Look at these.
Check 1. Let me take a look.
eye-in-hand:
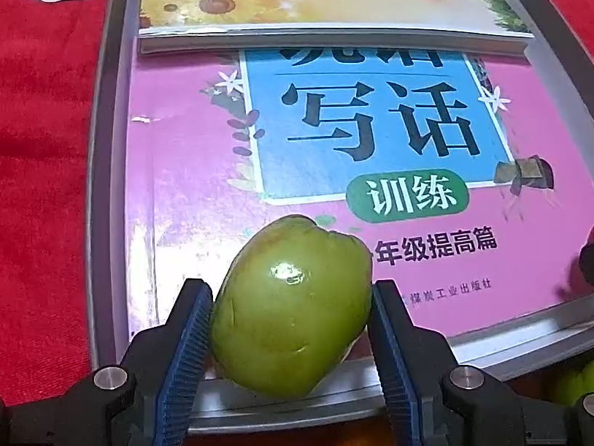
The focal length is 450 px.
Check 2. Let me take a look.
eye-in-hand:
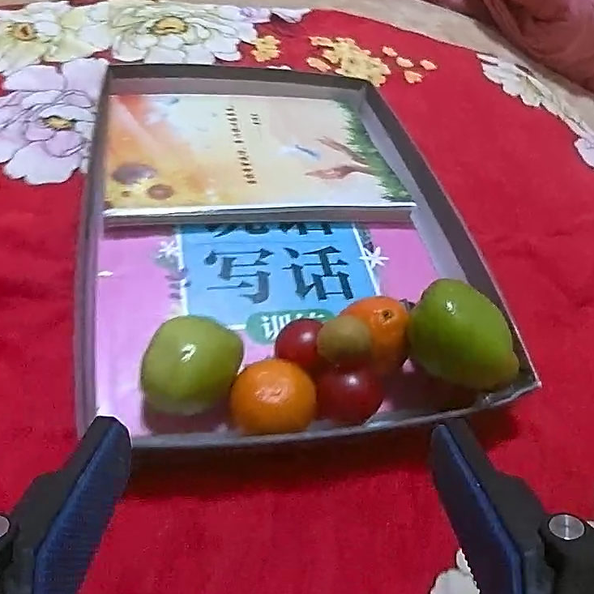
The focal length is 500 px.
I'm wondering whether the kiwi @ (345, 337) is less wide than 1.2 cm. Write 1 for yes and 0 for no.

0

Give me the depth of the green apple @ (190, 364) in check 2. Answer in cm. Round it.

Roughly 20 cm from the viewpoint.

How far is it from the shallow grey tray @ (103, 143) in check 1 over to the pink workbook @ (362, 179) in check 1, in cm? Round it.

Looks like 9 cm.

